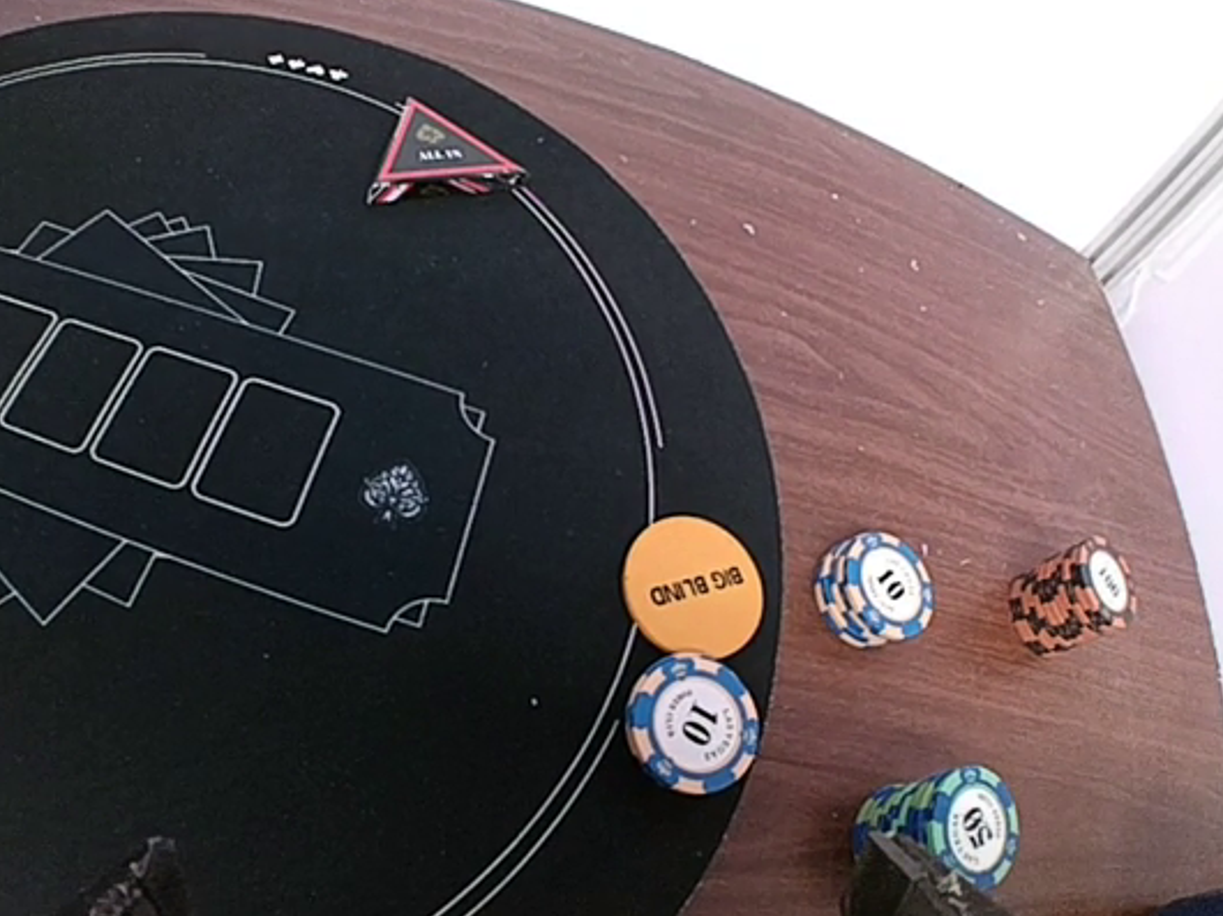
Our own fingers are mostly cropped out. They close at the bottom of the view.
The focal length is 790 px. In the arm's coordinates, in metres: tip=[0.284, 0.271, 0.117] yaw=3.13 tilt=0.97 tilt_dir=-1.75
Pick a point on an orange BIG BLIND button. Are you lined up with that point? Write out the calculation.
Orange BIG BLIND button: pixel (691, 580)
Where the gripper would land, going straight down: (431, 900)
Offset right in the image ~ 0.080 m
Offset up in the image ~ 0.096 m
Image right, in the arm's axes = (cos(yaw), sin(yaw)) = (cos(3.13), sin(3.13)) = (-1.000, 0.012)
Image up, in the arm's axes = (-sin(yaw), cos(yaw)) = (-0.012, -1.000)
Move = offset right * image right + offset up * image up = 0.080 * (-1.000, 0.012) + 0.096 * (-0.012, -1.000) = (-0.081, -0.095) m
Goal = tip + move = (0.284, 0.271) + (-0.081, -0.095) = (0.203, 0.176) m
Length of the move = sqrt((-0.081)**2 + (-0.095)**2) = 0.125 m
Lined up (within 0.02 m)? 0.125 >= 0.02, so no
